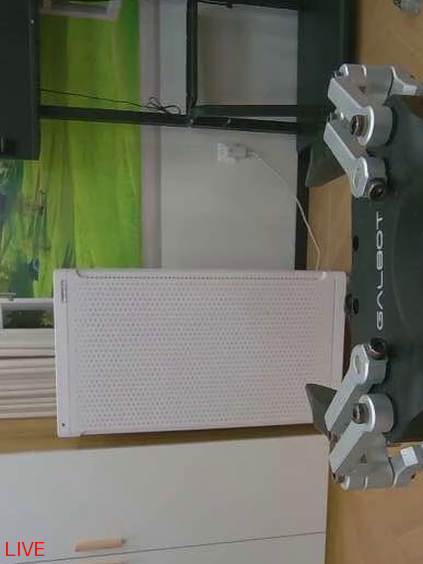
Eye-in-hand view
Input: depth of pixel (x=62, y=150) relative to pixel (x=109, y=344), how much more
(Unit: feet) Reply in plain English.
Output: That's about 1.4 feet.
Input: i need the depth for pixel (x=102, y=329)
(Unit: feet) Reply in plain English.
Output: About 4.6 feet from the camera.
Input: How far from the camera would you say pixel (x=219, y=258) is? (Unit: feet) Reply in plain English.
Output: I'd estimate 6.6 feet.
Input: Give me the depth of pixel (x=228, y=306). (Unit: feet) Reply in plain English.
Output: Around 4.8 feet.
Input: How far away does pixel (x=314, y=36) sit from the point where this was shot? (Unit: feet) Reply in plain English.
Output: Maybe 5.9 feet.
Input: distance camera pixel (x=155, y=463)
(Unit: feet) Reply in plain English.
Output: Maybe 4.9 feet.
